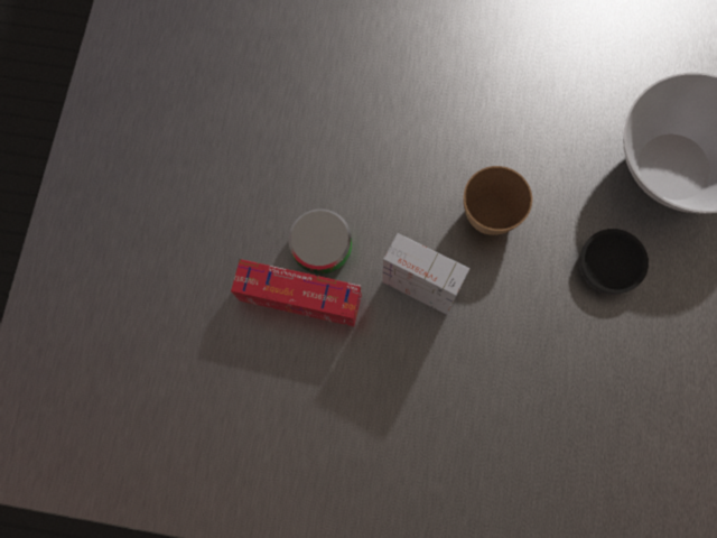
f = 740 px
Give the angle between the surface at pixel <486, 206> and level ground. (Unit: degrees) 0
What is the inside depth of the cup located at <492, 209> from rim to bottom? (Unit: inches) 2.6
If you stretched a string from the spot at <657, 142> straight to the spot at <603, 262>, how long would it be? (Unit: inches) 7.8
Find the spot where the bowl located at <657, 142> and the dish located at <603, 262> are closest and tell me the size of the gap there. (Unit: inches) 2.1
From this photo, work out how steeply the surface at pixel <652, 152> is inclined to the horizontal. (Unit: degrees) 0
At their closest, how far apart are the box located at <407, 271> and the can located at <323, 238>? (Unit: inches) 2.2
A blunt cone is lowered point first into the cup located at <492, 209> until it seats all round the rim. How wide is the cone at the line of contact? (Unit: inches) 3.4
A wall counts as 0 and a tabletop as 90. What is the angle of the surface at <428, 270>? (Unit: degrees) 90
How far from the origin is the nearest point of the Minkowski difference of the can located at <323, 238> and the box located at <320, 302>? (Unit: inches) 0.6
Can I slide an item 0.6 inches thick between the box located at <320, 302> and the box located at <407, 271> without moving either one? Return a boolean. True
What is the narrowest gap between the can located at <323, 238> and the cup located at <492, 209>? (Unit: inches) 6.1
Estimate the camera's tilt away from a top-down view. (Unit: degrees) 14
